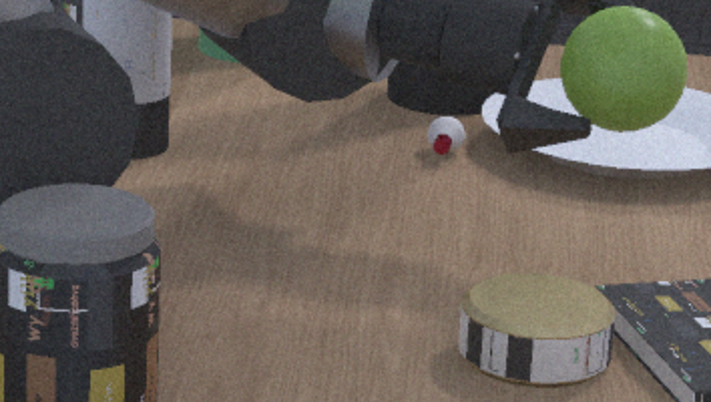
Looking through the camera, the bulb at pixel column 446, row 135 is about 5.0 ft away.
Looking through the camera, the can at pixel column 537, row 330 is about 3.8 ft away.
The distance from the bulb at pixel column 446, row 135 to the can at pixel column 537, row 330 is 1.2 ft.
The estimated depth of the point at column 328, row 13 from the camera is 4.4 ft.
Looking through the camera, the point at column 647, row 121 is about 4.2 ft away.
